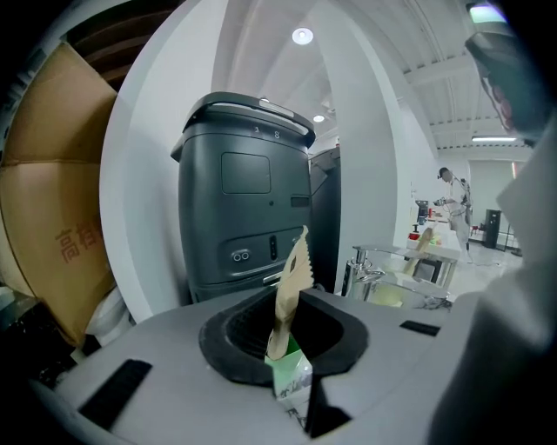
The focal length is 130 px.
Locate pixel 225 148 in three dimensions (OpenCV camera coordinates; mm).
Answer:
(-159, -218, 341)

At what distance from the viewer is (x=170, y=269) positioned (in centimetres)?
46.5

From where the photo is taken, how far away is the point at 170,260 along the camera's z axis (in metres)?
0.485

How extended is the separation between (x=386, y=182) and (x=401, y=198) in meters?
0.079

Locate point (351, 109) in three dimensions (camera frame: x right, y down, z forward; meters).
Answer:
(0.307, -0.488, 0.418)

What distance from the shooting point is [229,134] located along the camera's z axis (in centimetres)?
34.0

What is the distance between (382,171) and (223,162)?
20.50 inches

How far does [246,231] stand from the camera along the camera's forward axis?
15.86 inches

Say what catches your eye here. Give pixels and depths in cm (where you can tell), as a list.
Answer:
- dark grey bin (247, 191): 39.0 cm
- packaged toothbrush (291, 286)
- chrome faucet (365, 277)

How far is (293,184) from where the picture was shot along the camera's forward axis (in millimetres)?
496

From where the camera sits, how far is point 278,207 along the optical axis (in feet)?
1.503

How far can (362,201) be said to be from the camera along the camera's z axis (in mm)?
466

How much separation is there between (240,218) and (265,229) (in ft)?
0.299

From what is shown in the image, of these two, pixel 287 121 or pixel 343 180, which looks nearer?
pixel 287 121

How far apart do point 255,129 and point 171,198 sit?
558 mm

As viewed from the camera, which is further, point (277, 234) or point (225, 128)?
point (277, 234)

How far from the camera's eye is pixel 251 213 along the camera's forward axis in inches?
15.97

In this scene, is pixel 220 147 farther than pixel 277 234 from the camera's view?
No
